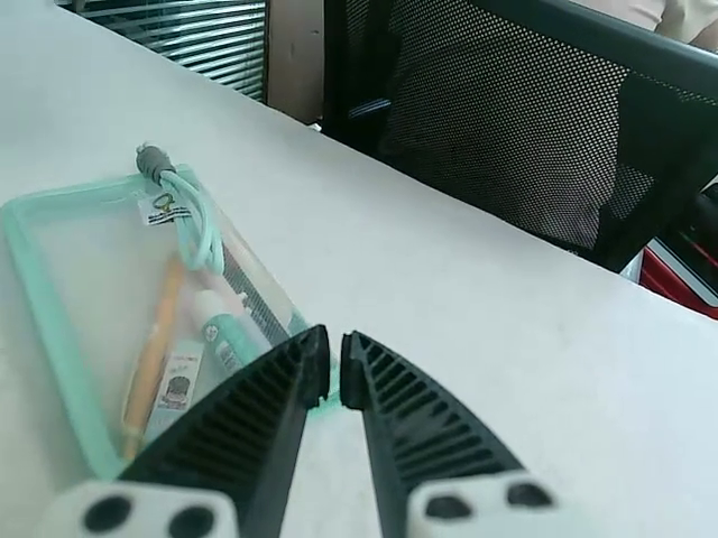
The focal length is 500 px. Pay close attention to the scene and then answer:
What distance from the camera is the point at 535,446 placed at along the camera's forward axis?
0.980 feet

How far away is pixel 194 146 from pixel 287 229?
12.8 cm

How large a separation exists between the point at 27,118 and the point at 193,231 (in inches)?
7.26

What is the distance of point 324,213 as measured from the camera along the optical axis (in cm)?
42.0

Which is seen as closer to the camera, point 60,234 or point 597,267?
point 60,234

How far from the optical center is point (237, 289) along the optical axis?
0.328 meters

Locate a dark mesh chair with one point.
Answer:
(505,124)

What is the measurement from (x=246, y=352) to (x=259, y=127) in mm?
283

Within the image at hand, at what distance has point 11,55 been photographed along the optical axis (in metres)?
0.479

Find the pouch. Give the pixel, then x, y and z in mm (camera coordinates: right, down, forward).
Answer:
(45, 325), at (-174, 30, 272)

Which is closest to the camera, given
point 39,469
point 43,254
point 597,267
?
point 39,469

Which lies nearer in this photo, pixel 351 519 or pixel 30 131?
pixel 351 519

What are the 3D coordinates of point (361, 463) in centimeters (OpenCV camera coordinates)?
(-0.4, 10.0, 26.0)

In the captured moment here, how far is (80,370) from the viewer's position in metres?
0.258

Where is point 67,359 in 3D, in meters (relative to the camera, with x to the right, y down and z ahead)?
(-0.155, 0.046, 0.261)

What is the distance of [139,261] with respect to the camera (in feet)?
1.064

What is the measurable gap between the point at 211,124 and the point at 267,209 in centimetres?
13.3

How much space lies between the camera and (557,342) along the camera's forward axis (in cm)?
37.5

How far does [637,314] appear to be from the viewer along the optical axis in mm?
431
